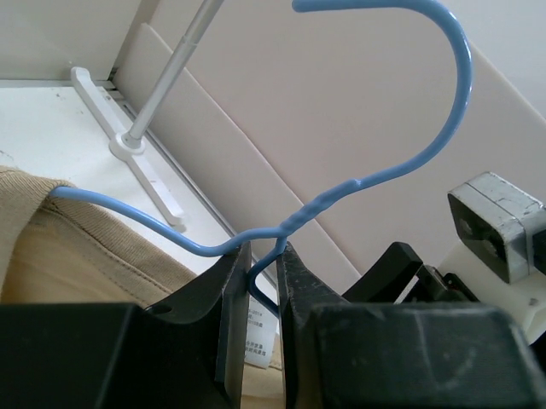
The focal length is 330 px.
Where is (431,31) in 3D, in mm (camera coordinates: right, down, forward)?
(232, -264, 491)

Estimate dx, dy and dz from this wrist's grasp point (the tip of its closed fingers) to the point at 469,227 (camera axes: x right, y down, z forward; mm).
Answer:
(102, -7, 15)

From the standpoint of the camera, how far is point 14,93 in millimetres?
533

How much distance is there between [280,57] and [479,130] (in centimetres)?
35.0

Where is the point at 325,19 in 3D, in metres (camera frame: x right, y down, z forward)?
(0.082, -0.312, 0.543)

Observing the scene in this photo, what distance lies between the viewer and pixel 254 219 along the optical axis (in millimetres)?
723

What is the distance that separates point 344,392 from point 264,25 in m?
0.65

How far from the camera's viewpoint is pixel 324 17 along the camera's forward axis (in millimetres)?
543

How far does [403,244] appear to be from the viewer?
205 millimetres

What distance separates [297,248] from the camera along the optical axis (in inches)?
27.75

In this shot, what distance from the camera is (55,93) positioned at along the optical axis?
0.59 meters

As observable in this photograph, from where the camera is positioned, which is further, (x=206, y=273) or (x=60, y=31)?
(x=60, y=31)

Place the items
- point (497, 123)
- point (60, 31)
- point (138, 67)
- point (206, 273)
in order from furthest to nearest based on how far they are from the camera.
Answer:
point (138, 67) → point (60, 31) → point (497, 123) → point (206, 273)

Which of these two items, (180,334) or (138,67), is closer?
(180,334)

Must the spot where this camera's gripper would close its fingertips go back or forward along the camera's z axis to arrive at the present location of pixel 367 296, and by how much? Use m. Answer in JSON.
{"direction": "forward", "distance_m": 0.055}

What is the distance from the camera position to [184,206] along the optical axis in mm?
651

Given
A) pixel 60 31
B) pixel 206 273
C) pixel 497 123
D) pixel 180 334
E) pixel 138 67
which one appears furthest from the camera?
pixel 138 67

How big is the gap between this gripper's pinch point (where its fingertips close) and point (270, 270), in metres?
0.59

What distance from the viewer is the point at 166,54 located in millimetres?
674

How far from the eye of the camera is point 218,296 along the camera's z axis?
8.3 centimetres

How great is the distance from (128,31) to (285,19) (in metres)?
0.34

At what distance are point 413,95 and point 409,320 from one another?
57.2 cm

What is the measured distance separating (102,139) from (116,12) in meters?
0.24

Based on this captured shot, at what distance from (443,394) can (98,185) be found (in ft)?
1.97

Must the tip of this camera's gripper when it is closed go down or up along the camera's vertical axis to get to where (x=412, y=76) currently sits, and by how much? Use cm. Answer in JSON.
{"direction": "up", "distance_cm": 22.6}

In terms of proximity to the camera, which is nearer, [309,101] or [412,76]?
[412,76]

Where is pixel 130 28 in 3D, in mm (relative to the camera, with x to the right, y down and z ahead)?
(-296, -370, 676)
